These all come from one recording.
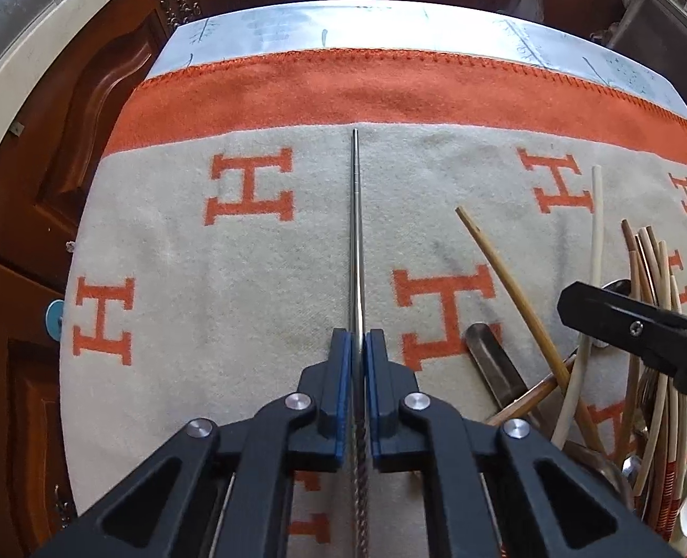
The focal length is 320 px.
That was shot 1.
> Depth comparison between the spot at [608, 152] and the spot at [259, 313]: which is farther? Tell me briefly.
The spot at [608, 152], by depth.
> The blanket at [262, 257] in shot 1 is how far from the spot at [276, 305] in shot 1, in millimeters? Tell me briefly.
23mm
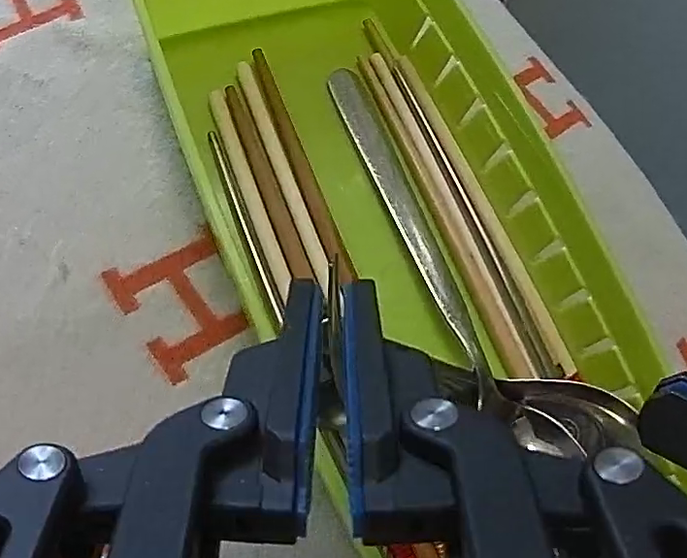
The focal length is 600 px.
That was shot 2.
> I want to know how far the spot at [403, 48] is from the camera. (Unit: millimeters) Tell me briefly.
243mm, roughly.
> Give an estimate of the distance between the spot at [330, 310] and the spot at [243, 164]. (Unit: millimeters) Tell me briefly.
About 100mm.
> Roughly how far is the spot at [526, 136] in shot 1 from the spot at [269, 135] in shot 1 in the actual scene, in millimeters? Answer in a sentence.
It's about 154mm.
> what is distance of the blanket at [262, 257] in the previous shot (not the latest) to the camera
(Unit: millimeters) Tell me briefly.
Around 141mm.
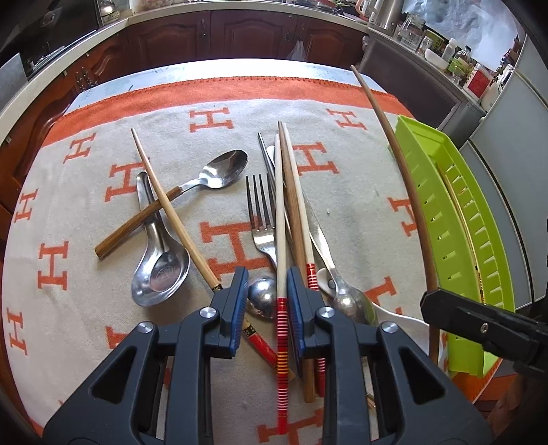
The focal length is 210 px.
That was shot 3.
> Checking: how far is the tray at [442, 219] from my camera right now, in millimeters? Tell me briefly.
Maybe 151mm.
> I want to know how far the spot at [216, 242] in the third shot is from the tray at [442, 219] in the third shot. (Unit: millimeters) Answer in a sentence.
It's about 203mm.
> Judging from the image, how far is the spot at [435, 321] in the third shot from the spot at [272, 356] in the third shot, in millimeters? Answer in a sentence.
I'd say 96mm.
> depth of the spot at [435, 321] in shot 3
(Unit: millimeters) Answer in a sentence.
That's 71mm.
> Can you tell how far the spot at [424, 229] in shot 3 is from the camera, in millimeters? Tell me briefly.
Roughly 91mm from the viewpoint.
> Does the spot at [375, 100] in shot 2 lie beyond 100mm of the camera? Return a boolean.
True
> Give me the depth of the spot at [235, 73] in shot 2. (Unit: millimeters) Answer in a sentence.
It's about 223mm away.
